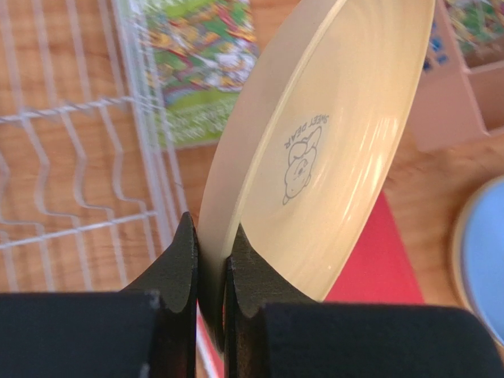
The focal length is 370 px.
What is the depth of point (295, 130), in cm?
15.9
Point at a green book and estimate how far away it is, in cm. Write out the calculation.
Location: (200, 41)
Endpoints: (146, 59), (256, 43)
Apparent size = √((256 − 146)² + (59 − 43)²) = 111 px
Real size ≈ 11.1 cm
Distance = focal length × real size ÷ apparent size = 370 × 11.1 ÷ 111 = 37.0 cm
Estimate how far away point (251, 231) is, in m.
0.158
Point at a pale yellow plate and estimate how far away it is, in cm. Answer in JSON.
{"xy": [308, 143], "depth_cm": 17.3}
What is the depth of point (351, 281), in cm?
38.6
